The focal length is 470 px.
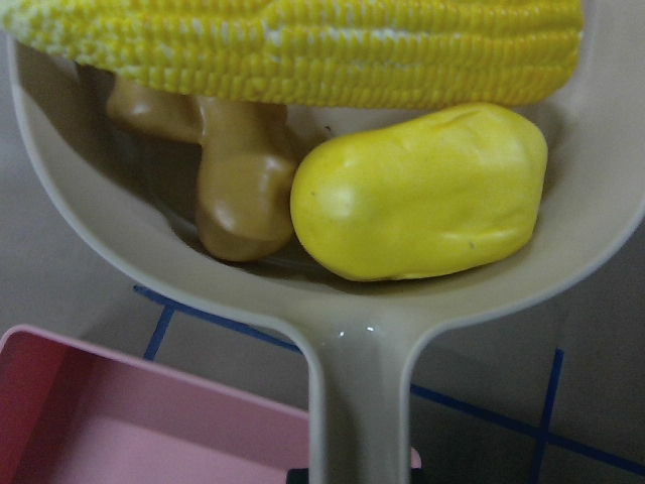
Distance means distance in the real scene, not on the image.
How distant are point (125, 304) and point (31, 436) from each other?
0.136 meters

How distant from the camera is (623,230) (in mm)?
138

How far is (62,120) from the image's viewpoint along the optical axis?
0.492 ft

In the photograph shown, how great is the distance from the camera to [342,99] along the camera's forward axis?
14.7cm

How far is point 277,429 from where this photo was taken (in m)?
0.440

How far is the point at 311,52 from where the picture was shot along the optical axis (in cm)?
13.4

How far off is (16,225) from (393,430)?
1.483ft

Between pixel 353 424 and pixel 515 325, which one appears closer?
pixel 353 424

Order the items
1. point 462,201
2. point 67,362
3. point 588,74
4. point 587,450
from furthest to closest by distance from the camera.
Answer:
point 587,450 > point 67,362 > point 588,74 > point 462,201

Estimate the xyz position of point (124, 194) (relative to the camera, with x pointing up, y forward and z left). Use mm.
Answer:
(18, 162, 69)

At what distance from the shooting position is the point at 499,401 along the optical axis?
476mm

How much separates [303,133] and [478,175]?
69mm

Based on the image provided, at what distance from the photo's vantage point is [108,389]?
1.400ft

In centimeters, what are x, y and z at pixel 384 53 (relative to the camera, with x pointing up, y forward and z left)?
(5.7, 13.9, -1.8)

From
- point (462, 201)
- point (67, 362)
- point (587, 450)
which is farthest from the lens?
point (587, 450)

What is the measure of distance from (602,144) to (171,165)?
15.8 centimetres

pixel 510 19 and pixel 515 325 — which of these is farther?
pixel 515 325

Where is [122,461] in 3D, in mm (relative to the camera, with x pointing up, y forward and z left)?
(-193, 416, 178)

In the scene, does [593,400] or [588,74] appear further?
[593,400]

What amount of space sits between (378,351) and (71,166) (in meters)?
0.108

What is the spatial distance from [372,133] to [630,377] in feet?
1.642

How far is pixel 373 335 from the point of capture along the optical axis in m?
0.135

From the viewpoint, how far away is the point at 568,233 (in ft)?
0.504
